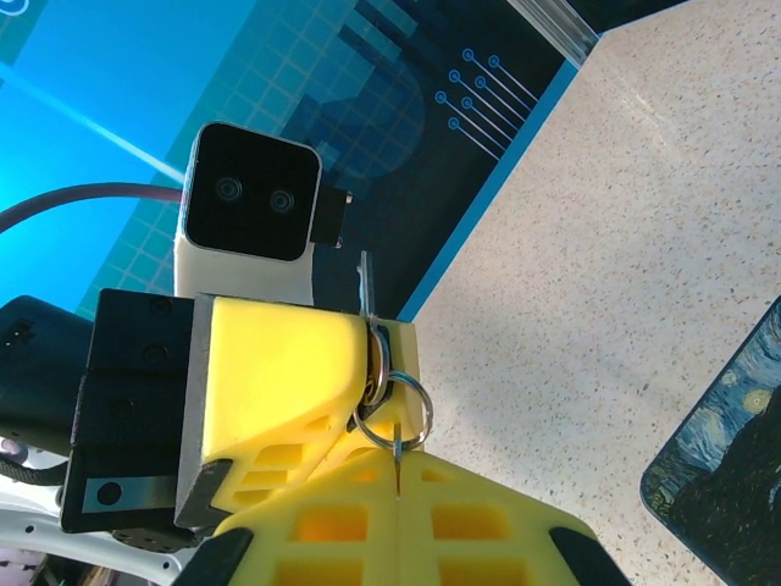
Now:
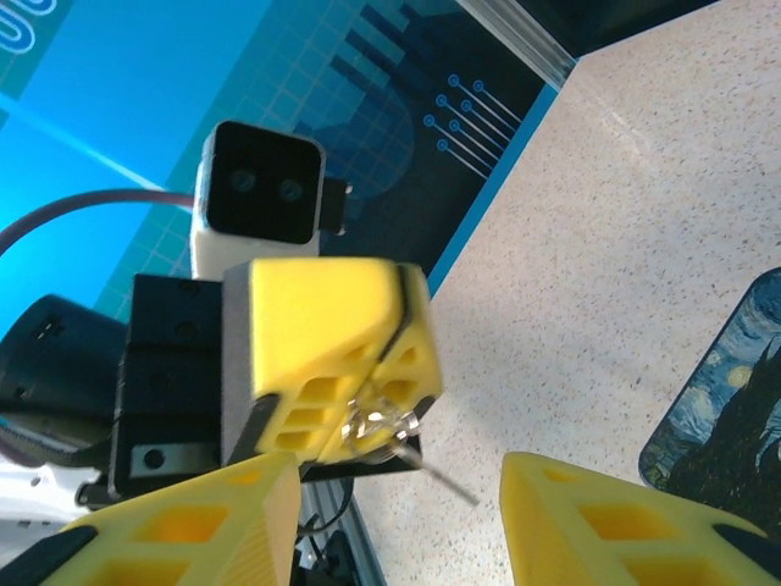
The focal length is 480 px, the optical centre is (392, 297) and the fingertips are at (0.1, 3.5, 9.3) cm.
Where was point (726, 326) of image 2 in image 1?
[745, 344]
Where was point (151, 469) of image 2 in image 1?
[106, 504]
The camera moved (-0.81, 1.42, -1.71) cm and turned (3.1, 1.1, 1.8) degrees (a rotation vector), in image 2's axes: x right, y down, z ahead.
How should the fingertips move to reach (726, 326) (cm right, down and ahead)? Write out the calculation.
In image 1: (745, 344)
Lens distortion: small
Corrected for the turn = (745, 344) rotated by (-3.1, -1.1, -1.8) degrees = (735, 359)
Shift in y = 359 - 326 = 33 px
Pixels from centre = 359 - 297 = 62 px
Depth = (focal length * move down - pixels from centre * move ahead) / shift = (480 * 1.42 - 62 * (-1.71)) / 33 = (681.6 - (-106.02)) / 33 = 787.62 / 33 = 23.9 cm
Right of the camera ~ 16.9 cm
Down from the camera ~ 1.4 cm
Offset = (right, down, depth) - fingertips = (16.9, 1.4, 23.9) - (0.1, 3.5, 9.3) = (16.8, -2.1, 14.6) cm
Is that point where the fingertips would close? no
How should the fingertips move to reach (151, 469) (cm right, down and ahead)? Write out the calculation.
In image 1: (106, 504)
Lens distortion: small
Corrected for the turn = (106, 504) rotated by (-3.1, -1.1, -1.8) degrees = (93, 548)
Shift in y = 548 - 469 = 79 px
Pixels from centre = 548 - 297 = 251 px
Depth = (focal length * move down - pixels from centre * move ahead) / shift = (480 * 1.42 - 251 * (-1.71)) / 79 = (681.6 - (-429.21)) / 79 = 1110.81 / 79 = 14.1 cm
Right of the camera = (x - centre x) * depth / focal length = (151 - 392) * 14.1 / 480 = -7.1 cm
Down from the camera = (y - centre y) * depth / focal length = (469 - 297) * 14.1 / 480 = 5.1 cm
Offset = (right, down, depth) - fingertips = (-7.1, 5.1, 14.1) - (0.1, 3.5, 9.3) = (-7.2, 1.6, 4.8) cm
Is that point where the fingertips would close? no
